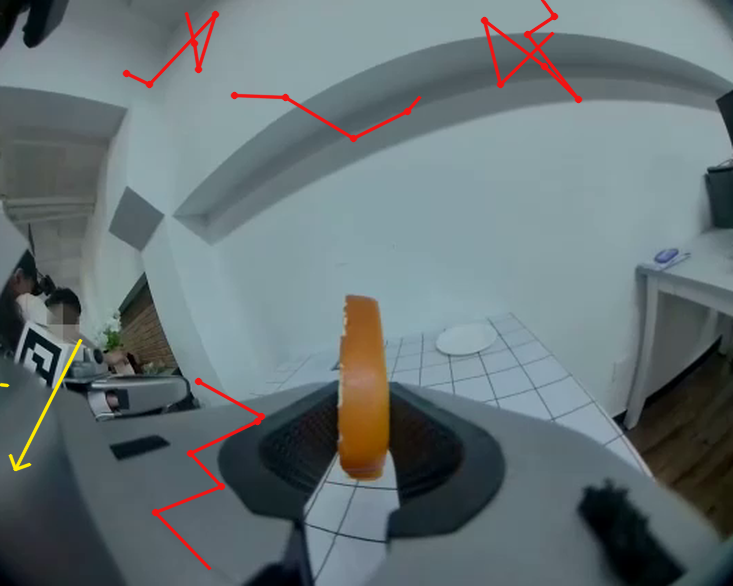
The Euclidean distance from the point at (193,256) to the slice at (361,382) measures 90.9cm.
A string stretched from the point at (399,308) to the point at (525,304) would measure 38.2cm.
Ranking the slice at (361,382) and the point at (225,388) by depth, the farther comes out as the point at (225,388).
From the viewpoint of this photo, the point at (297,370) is 66.8cm away.
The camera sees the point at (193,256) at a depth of 66.9cm.
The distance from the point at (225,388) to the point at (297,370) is 33.0cm.
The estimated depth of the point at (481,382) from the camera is 32.2cm.
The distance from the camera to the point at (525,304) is 52.3cm.
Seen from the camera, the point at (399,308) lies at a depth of 63.4cm.
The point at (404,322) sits 64.0cm from the camera.
